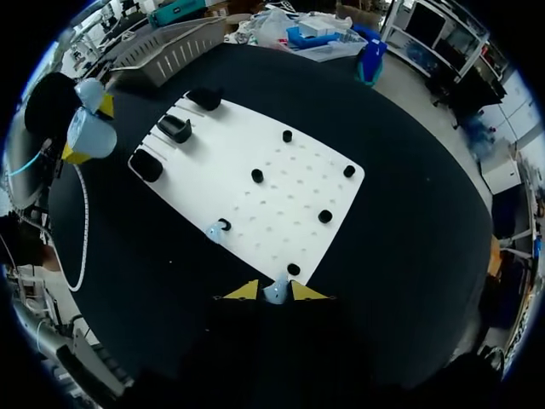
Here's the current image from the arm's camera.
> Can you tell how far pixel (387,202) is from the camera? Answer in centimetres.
Approximately 19.1 cm.
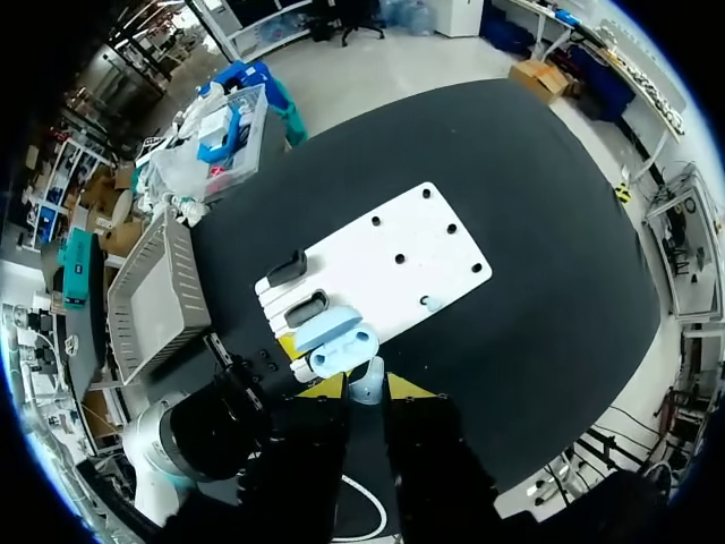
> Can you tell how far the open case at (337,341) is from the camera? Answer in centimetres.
Approximately 15.3 cm.
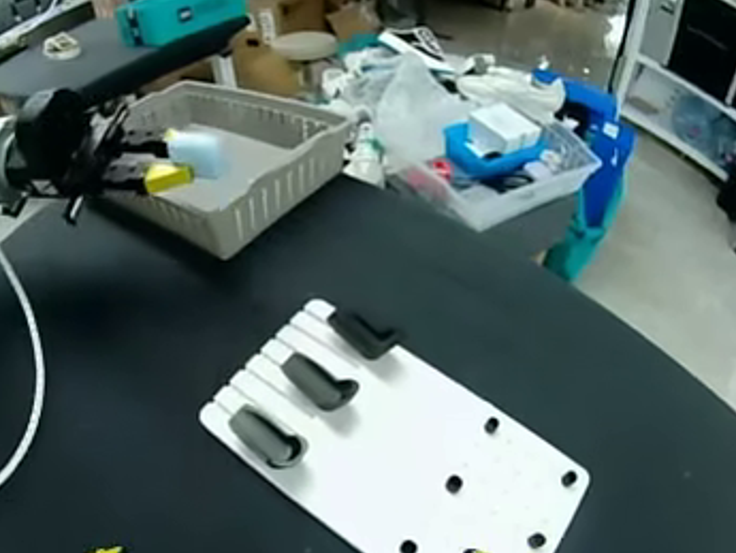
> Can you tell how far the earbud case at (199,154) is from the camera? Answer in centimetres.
Approximately 34.8 cm.
